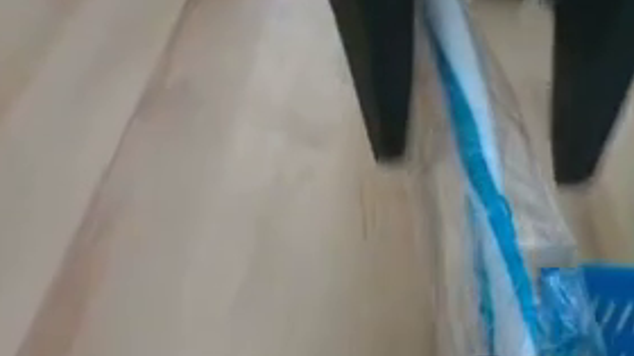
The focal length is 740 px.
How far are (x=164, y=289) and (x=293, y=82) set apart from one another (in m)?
0.153

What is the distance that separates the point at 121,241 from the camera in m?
0.292

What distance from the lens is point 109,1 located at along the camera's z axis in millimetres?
427

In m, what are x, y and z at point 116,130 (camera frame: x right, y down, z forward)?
(-0.083, -0.019, 0.343)

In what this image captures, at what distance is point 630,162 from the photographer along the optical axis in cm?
38.6

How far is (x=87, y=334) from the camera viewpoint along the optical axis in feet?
0.845

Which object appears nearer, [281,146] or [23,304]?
[23,304]

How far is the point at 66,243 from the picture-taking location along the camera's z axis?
11.35 inches

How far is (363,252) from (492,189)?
7.14 inches

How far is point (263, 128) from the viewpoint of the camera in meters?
0.360

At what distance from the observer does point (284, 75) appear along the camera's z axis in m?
0.397

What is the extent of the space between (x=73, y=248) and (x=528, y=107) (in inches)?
9.83

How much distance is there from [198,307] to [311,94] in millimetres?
152

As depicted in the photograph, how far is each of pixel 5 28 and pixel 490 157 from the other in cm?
32.0

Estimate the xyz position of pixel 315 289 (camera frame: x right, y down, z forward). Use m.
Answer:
(0.000, 0.043, 0.284)

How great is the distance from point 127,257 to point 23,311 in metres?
0.040

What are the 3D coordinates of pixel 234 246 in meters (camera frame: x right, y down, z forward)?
(-0.031, 0.027, 0.297)

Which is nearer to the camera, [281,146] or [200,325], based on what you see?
[200,325]

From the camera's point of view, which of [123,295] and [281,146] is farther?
[281,146]

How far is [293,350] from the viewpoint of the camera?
0.856 feet

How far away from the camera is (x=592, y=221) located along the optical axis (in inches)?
13.37
